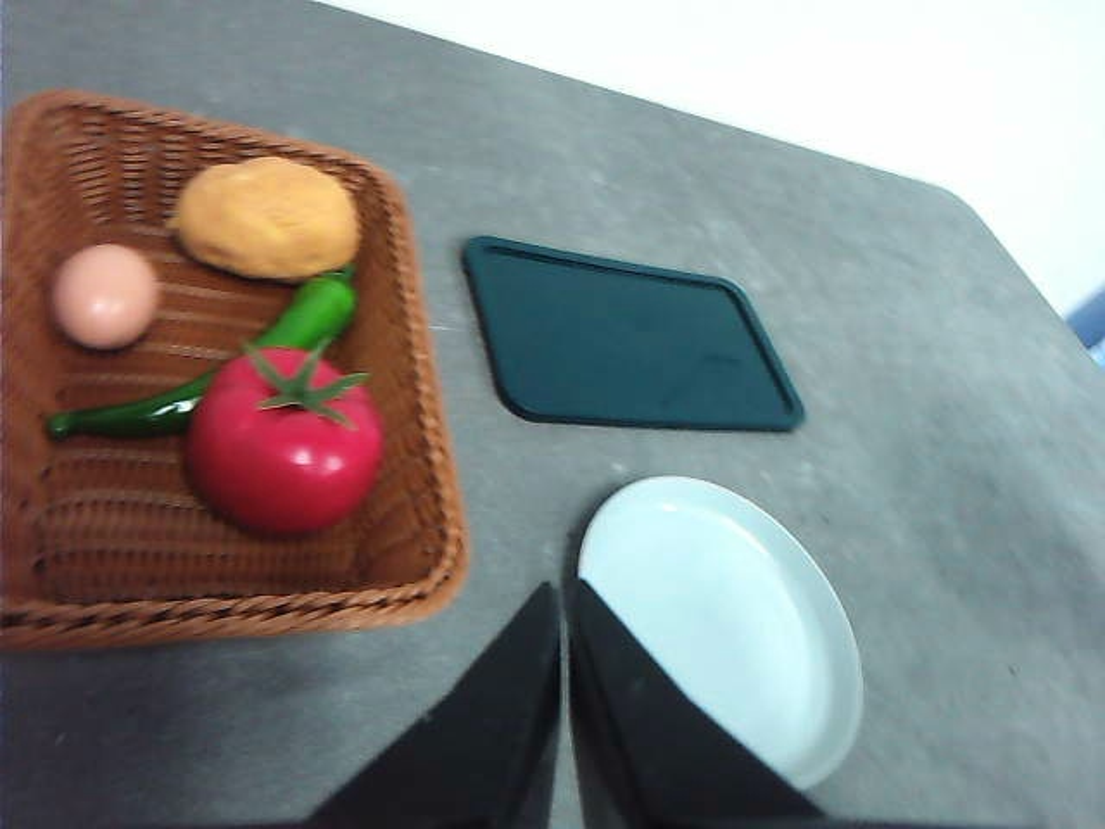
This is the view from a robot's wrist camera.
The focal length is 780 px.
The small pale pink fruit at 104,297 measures 5 centimetres across.
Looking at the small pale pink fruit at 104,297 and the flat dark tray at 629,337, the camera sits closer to the small pale pink fruit.
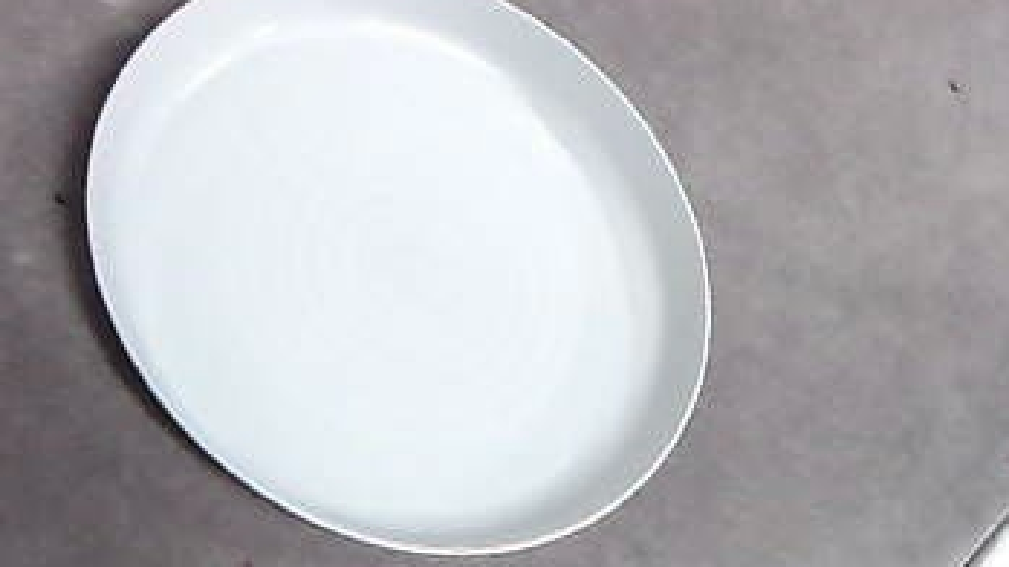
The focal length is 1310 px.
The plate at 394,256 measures 19 centimetres across.
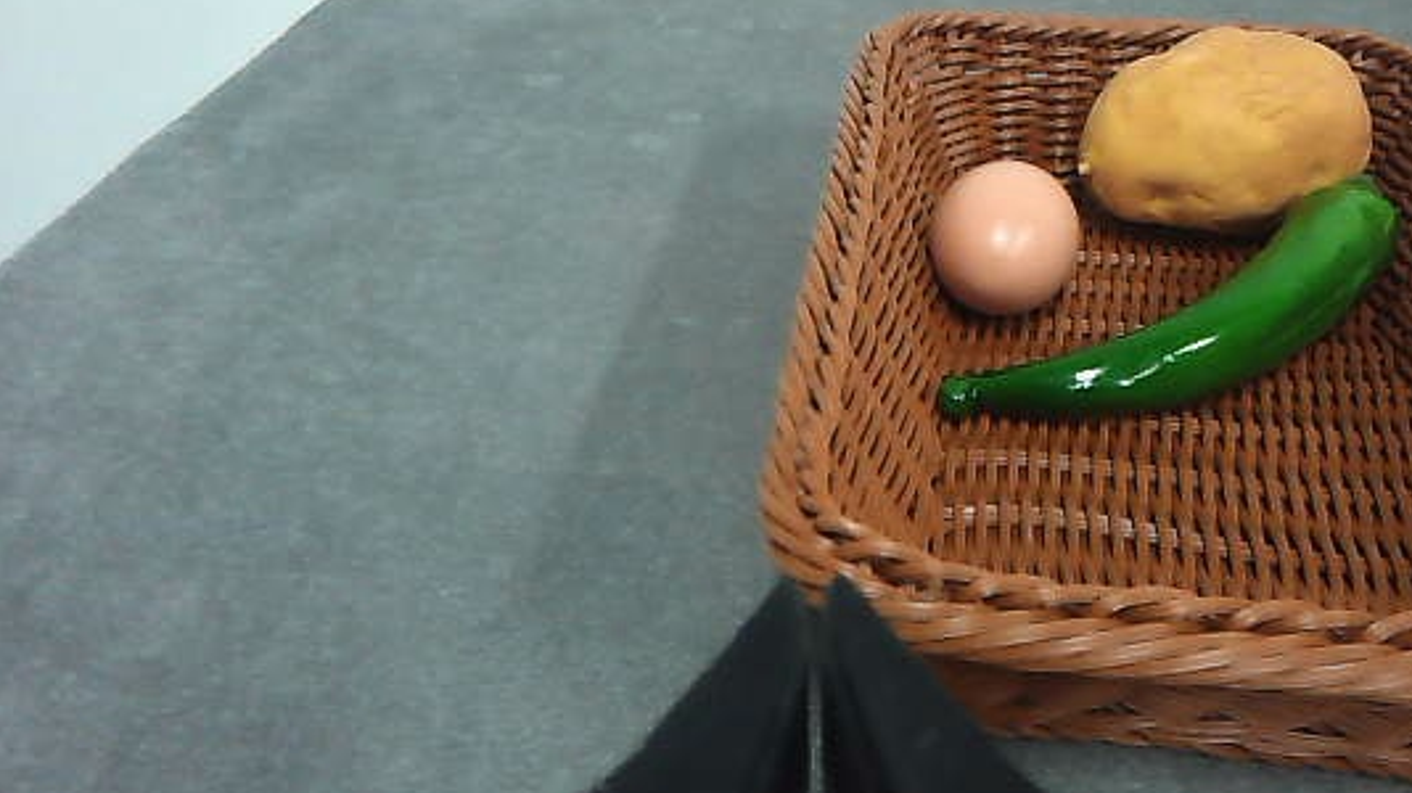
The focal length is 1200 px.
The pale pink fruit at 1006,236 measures 4 centimetres across.
